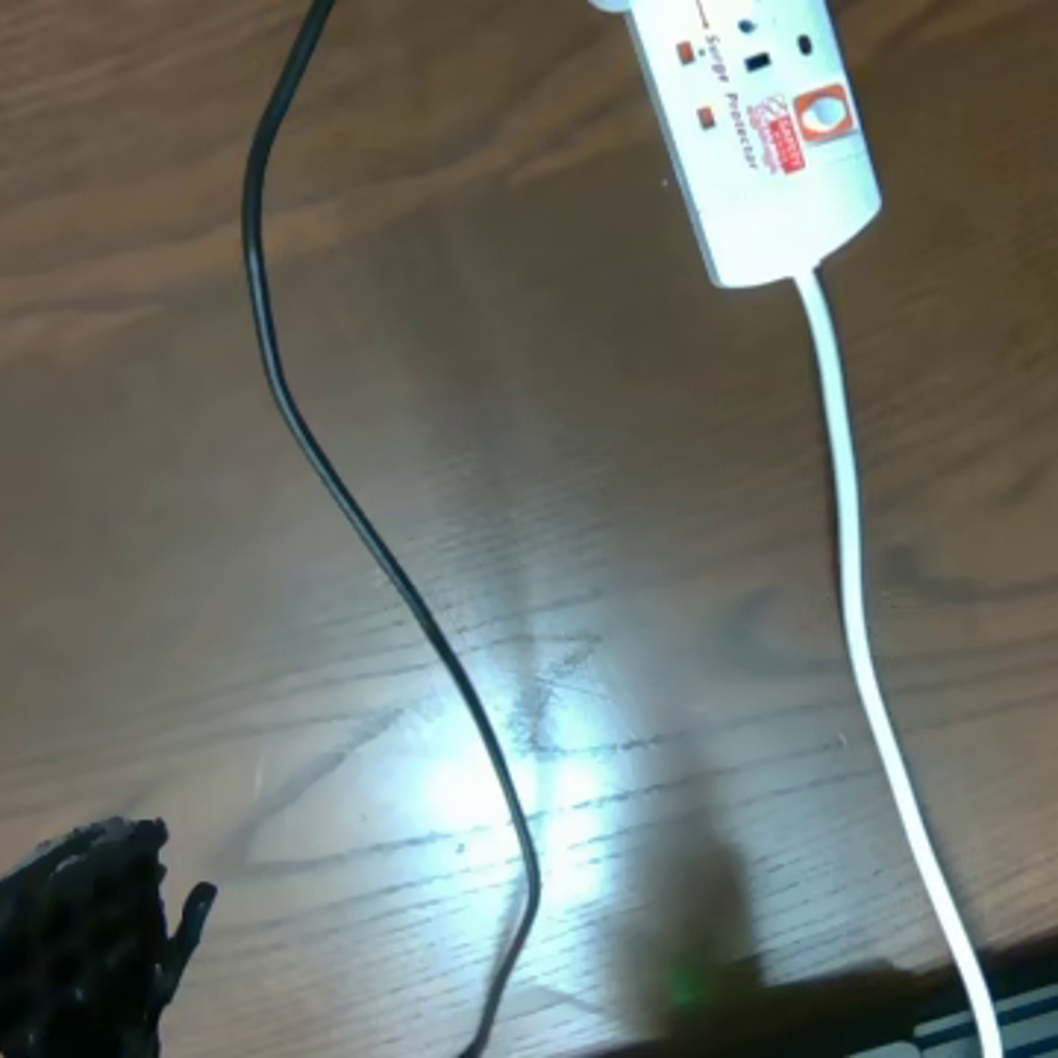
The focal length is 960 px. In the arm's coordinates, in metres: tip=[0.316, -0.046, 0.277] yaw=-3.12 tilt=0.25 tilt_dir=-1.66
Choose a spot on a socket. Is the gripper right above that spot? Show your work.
Socket: at (759, 119)
Going straight down, the gripper lands at: (585, 485)
Gap right in the image ≈ 0.060 m
Gap up in the image ≈ 0.132 m
Image right, in the arm's axes = (cos(yaw), sin(yaw)) = (cos(-3.12), sin(-3.12)) = (-1.000, -0.022)
Image up, in the arm's axes = (-sin(yaw), cos(yaw)) = (0.022, -1.000)
Move = gap right × image right + gap up × image up = 0.060 × (-1.000, -0.022) + 0.132 × (0.022, -1.000) = (-0.057, -0.133) m
Goal = tip + move = (0.316, -0.046) + (-0.057, -0.133) = (0.259, -0.179) m
Length of the move = √((-0.057)² + (-0.133)²) = 0.145 m
Lined up (within 0.02 m)? 0.145 ≥ 0.02, so no
